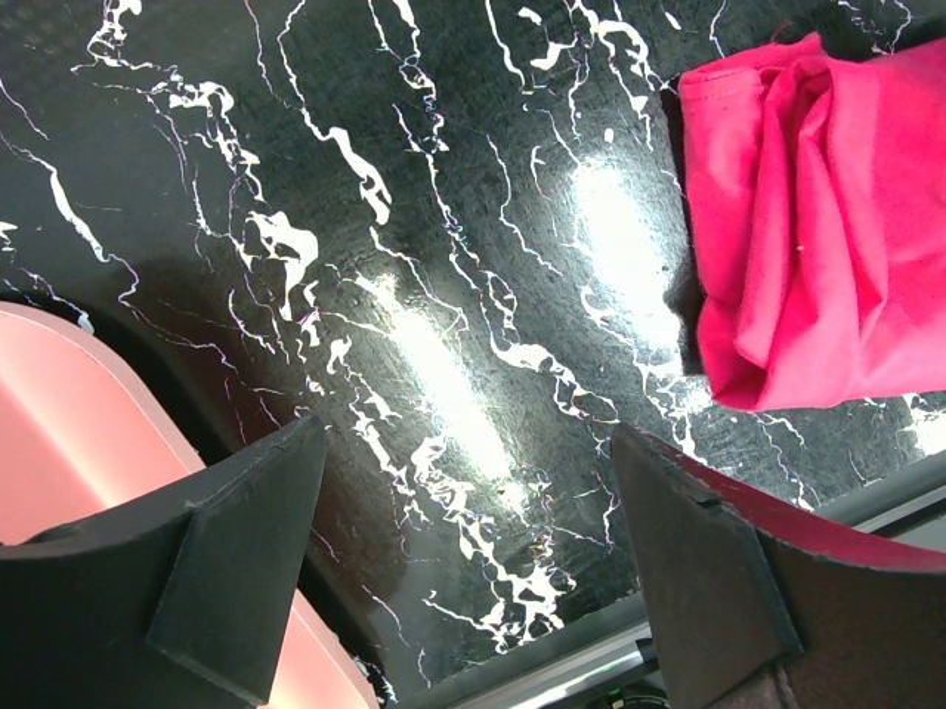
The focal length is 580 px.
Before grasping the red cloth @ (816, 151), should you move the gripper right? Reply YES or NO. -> YES
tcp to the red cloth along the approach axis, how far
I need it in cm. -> 14.6
